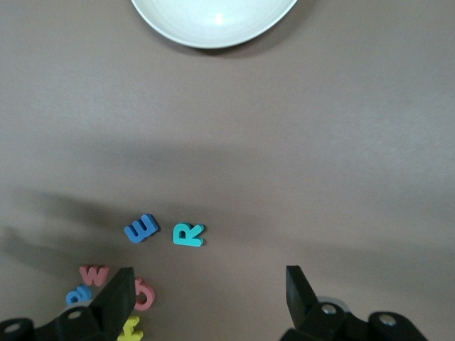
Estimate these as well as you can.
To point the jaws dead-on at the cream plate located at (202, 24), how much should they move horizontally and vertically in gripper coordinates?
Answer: left: 1.6 cm and up: 20.2 cm
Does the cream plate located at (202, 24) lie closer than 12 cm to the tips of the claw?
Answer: no
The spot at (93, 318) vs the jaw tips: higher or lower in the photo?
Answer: lower
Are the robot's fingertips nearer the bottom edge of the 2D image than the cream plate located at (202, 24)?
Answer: yes
